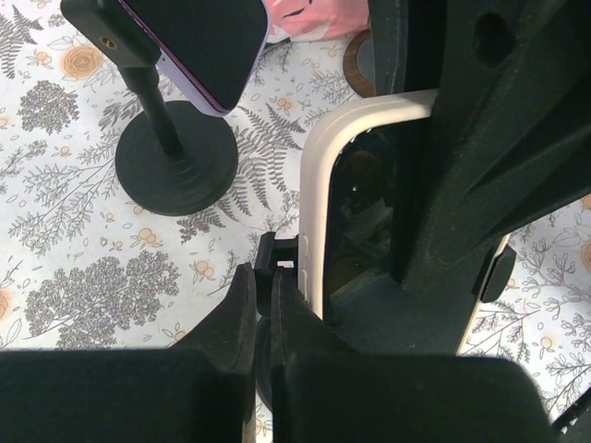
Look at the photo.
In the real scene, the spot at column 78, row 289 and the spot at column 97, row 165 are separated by 11.5 cm, point to point.
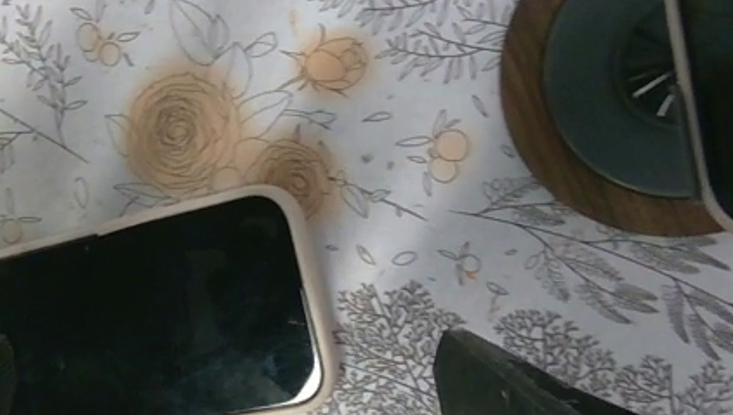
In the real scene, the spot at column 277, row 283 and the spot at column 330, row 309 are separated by 2.1 cm, point to point.
